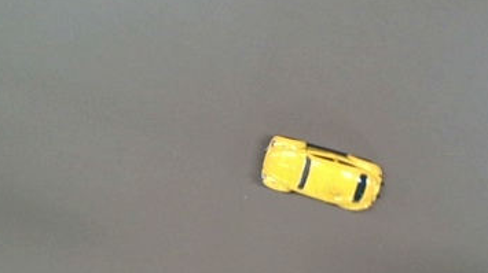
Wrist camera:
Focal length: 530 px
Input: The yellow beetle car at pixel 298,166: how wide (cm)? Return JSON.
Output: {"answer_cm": 4.3}
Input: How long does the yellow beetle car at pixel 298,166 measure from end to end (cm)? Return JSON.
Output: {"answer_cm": 10.5}
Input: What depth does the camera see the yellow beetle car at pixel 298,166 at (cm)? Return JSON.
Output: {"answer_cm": 45.2}
